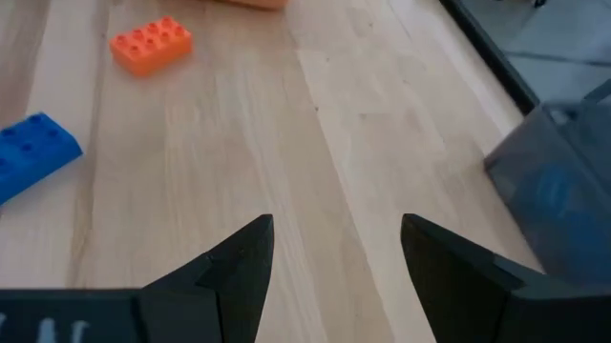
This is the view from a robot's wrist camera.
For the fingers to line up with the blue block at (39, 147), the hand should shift 18.2 cm to the left.
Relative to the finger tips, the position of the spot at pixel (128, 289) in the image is lower.
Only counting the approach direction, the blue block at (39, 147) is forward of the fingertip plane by 9.4 cm.
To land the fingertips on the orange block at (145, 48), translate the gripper 15.2 cm to the left, 6.4 cm up and 19.3 cm forward.
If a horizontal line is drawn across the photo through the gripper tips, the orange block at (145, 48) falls above it.
